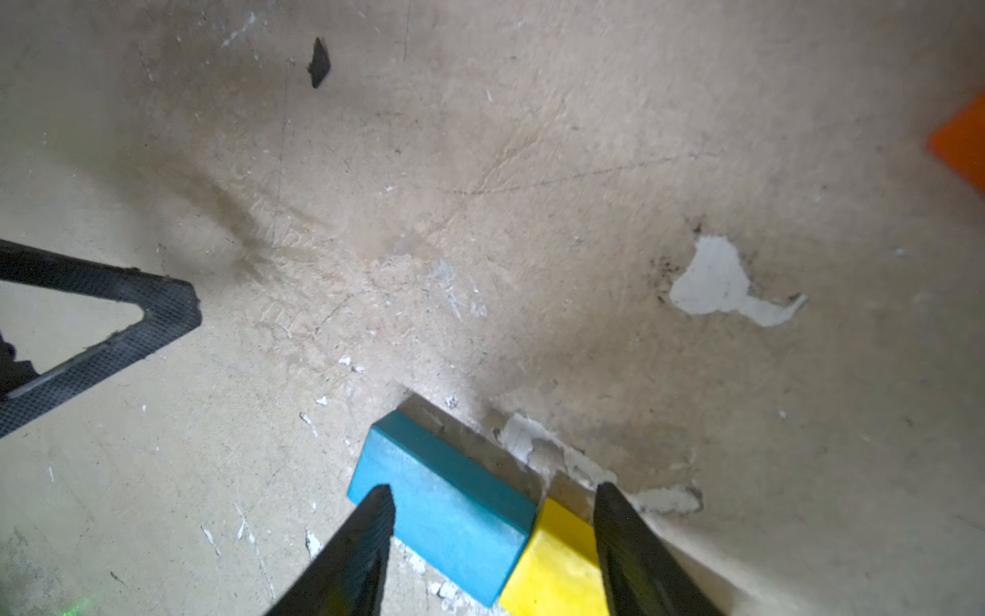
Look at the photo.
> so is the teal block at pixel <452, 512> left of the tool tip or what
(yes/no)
yes
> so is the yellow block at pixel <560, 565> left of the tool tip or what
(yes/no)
no
